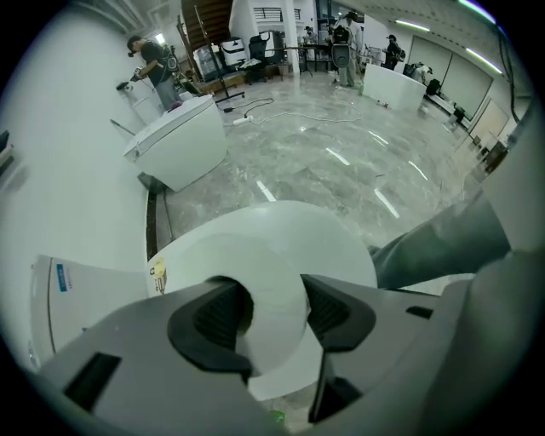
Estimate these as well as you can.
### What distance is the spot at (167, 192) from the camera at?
about 906mm

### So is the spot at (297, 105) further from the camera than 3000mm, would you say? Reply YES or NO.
NO

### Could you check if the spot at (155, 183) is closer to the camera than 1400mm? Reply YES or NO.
YES

